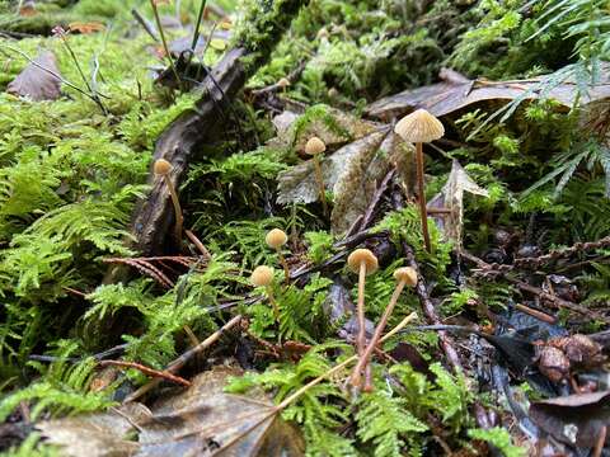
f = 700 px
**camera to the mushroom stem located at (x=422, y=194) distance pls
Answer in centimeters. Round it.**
23 centimeters

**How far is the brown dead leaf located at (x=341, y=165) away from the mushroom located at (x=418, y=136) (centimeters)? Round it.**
5 centimeters

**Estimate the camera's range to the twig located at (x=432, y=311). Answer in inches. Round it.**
9 inches

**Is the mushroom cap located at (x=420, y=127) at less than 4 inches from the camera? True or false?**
False

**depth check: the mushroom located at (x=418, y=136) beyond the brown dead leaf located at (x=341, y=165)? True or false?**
False

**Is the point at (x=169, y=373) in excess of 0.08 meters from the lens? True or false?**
True

